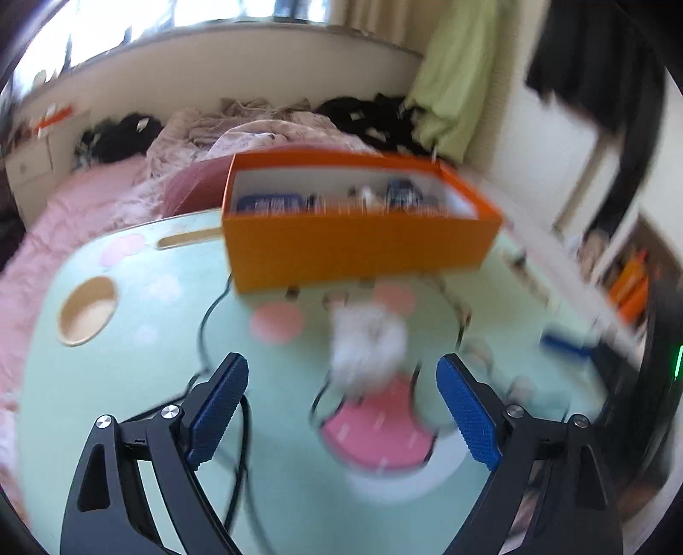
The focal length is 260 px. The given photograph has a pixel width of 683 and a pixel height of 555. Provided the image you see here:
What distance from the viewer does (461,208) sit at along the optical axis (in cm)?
26.9

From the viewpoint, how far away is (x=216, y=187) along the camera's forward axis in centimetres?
27.2

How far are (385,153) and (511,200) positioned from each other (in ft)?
1.91

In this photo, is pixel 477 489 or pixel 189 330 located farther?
pixel 189 330

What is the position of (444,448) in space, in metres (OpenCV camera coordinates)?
(0.061, 0.097, 0.126)

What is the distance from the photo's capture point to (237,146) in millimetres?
529

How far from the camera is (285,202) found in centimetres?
24.1

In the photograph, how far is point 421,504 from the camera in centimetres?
10.0

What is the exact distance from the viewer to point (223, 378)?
8.5 cm

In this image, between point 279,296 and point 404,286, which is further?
point 404,286

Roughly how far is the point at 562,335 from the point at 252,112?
4.084 feet

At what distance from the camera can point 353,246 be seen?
0.18 meters

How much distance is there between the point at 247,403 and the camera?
133 mm

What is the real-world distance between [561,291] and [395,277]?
0.25 m

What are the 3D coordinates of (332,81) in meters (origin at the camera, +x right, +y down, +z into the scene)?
(-0.044, -1.036, 1.042)

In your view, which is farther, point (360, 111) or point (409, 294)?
point (360, 111)

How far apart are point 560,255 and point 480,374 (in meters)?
0.85

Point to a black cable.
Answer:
(202,329)
